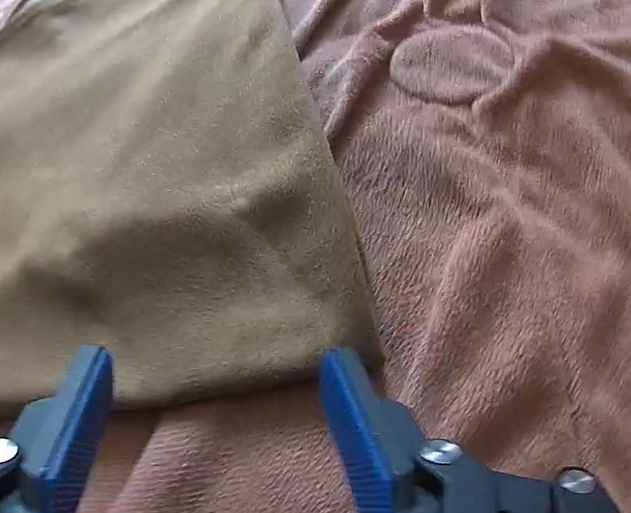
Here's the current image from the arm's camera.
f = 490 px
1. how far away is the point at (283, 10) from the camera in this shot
Around 28.5 cm
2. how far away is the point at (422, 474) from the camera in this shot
Around 8.1 cm
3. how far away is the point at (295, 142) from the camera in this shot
Around 22.8 cm
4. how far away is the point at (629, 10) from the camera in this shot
Around 22.8 cm
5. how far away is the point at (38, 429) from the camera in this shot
Around 7.9 cm
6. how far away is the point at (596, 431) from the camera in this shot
Around 13.7 cm
